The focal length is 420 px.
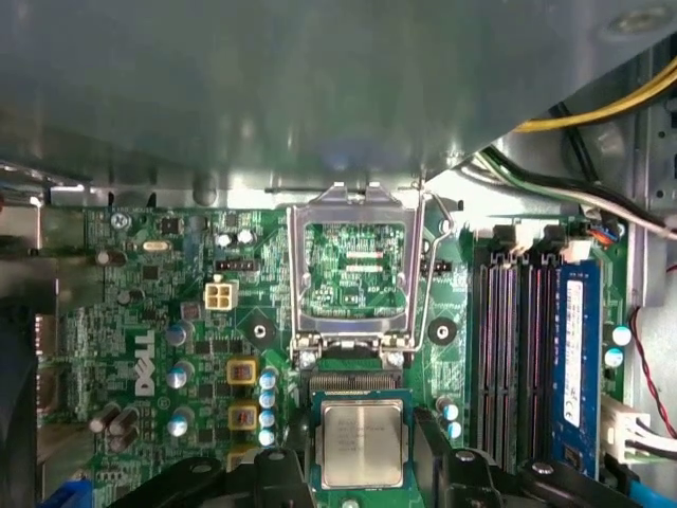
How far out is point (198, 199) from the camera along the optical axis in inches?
6.93

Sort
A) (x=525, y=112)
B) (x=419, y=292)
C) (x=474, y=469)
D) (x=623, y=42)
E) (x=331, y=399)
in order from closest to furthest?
(x=623, y=42)
(x=525, y=112)
(x=474, y=469)
(x=331, y=399)
(x=419, y=292)

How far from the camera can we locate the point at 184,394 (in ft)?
0.557

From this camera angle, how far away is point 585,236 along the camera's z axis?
0.161 metres

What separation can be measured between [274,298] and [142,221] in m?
0.062

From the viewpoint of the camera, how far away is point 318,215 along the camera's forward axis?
151 mm

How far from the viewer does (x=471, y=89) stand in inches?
2.53

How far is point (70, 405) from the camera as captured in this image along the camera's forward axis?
16.7cm

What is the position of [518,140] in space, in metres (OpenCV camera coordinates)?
(0.080, -0.053, 0.184)

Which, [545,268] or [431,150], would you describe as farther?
[545,268]

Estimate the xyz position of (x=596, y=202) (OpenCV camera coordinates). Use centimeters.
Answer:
(10.5, -2.3, 16.9)

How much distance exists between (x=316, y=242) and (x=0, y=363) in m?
0.107

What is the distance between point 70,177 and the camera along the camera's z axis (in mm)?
149

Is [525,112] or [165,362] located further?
[165,362]

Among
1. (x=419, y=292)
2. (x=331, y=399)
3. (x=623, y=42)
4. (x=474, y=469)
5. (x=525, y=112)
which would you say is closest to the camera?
(x=623, y=42)

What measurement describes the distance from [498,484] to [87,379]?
0.512 ft

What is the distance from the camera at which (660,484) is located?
0.197 metres

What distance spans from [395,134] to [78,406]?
165 mm

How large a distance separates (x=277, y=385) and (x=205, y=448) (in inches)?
1.54

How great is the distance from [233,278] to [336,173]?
0.065 meters

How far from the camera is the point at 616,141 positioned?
0.186 meters

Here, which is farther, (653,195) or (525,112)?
(653,195)

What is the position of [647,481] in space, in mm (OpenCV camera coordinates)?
(146, 105, 196)
